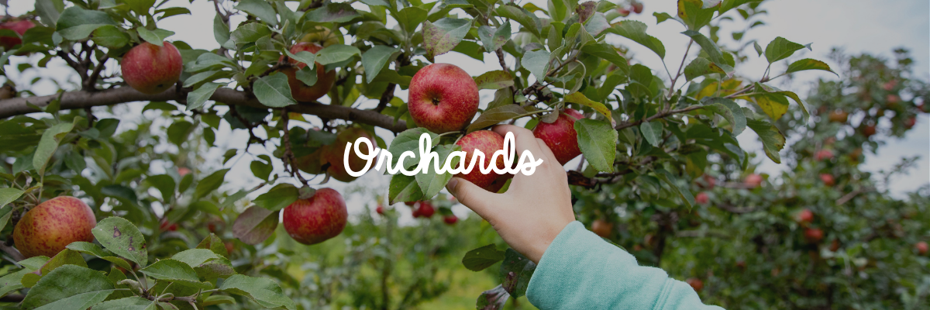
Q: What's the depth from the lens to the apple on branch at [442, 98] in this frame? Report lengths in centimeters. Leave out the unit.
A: 53.8
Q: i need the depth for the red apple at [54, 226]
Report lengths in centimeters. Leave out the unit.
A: 57.0
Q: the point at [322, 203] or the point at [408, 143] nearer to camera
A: point at [408, 143]
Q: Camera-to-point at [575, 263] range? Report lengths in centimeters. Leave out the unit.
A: 47.2
